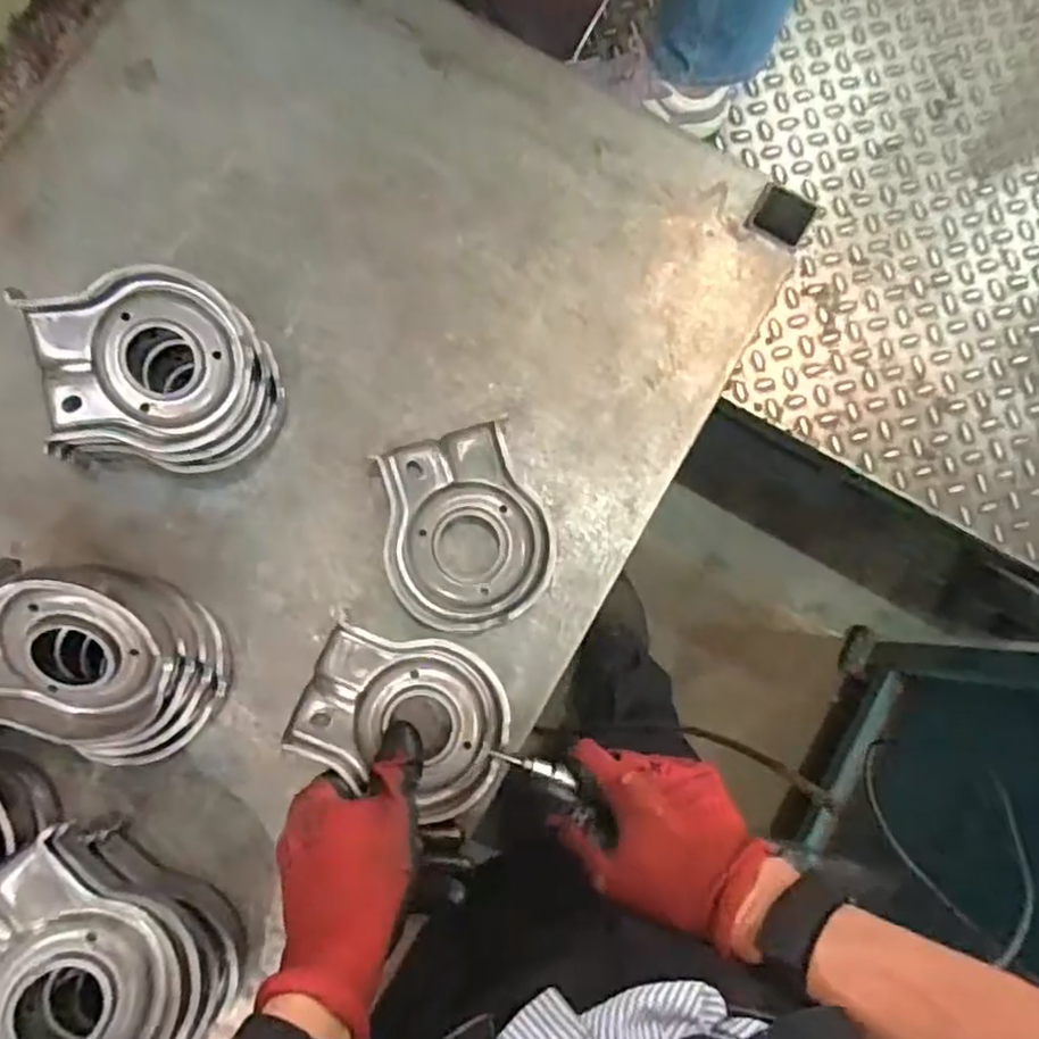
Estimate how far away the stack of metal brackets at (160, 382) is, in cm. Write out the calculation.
Edges: (38, 365), (278, 367)
Actual size ≈ 14.7 cm
Apparent size = √((278 − 38)² + (367 − 365)²) = 240 px
Focal length ≈ 730 px
Depth = focal length × actual size / apparent size = 730 × 14.7 / 240 = 44.7 cm
